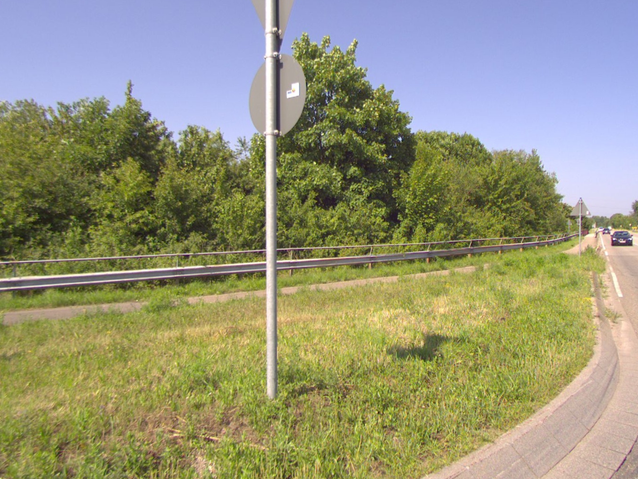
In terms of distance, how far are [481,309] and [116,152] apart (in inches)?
602

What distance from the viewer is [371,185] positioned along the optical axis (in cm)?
2331

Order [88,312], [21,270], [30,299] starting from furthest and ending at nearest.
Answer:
[21,270] > [30,299] > [88,312]

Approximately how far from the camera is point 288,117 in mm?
3445

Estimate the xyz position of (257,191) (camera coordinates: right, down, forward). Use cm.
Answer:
(-257, -196, 1993)

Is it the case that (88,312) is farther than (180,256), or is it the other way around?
(180,256)

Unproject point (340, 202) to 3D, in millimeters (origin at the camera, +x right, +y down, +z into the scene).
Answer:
(1073, -1706, 22401)

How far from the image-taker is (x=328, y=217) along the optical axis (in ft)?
66.0

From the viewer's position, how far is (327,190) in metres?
22.3

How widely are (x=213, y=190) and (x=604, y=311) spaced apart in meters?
15.5

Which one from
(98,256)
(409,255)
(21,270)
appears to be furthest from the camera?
(409,255)

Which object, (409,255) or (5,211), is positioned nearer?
(5,211)

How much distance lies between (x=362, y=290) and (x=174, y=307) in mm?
4865

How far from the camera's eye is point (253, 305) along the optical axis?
10333 millimetres

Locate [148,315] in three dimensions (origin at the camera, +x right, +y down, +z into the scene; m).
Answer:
(-3.34, 1.44, 9.36)

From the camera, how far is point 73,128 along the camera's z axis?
17730 millimetres

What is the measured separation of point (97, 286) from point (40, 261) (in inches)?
85.1

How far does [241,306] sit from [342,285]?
5.30m

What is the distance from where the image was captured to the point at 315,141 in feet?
77.0

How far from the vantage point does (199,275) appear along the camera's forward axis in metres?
14.2

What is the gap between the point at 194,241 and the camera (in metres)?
15.4

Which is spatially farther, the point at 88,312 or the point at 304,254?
the point at 304,254

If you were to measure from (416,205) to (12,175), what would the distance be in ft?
56.3
